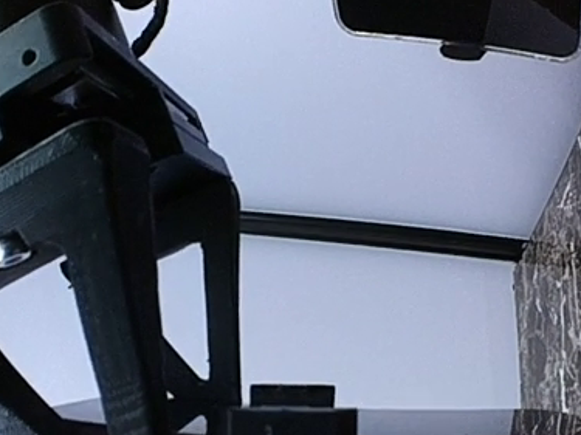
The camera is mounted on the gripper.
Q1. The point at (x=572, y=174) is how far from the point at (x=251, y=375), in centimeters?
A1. Roughly 51.9 centimeters.

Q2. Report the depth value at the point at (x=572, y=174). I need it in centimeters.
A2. Looks like 57.6 centimeters.

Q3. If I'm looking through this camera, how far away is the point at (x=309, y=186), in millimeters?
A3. Roughly 846 millimeters from the viewpoint.

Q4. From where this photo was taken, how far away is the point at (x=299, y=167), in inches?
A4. The camera is 32.2 inches from the point at (x=299, y=167).

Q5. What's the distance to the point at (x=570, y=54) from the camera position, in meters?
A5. Roughly 0.242 meters from the viewpoint.

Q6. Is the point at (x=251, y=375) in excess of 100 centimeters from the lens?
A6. Nope.

